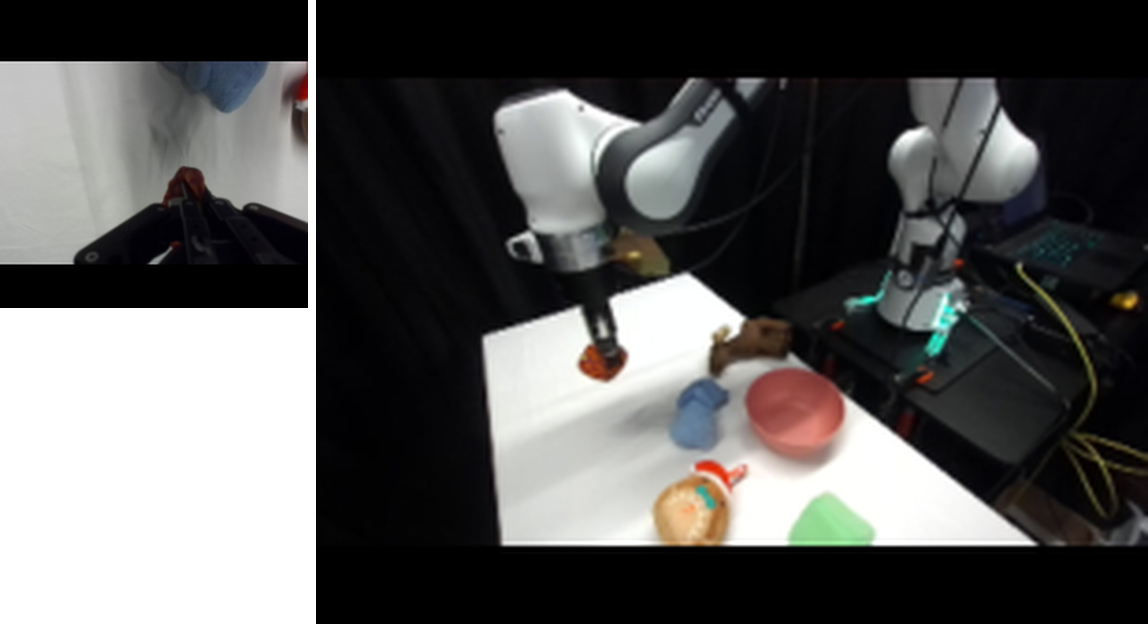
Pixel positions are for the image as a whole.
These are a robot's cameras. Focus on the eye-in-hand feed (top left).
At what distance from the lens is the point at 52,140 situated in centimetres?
31.2

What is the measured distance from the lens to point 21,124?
30.7 centimetres

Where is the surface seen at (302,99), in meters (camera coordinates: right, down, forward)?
(0.185, -0.068, 0.241)

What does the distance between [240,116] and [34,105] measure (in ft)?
1.007

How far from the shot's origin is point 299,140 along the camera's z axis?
29.7 centimetres

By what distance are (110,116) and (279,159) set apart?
0.897ft

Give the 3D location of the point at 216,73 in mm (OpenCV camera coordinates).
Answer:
(71, -91, 224)

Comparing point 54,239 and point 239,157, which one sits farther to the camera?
point 54,239

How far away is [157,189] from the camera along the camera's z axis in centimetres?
32.6

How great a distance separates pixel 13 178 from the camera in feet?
1.084

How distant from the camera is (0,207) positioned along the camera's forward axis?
13.59 inches

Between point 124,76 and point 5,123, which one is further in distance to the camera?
point 5,123

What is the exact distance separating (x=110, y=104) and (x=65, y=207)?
0.643 feet

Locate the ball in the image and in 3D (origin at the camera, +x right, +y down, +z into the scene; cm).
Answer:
(187, 184), at (2.5, 2.2, 14.0)

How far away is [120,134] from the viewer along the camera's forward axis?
30.5 cm

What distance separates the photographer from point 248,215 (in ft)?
0.351

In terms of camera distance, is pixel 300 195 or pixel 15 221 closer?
pixel 300 195

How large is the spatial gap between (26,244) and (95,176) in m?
0.199
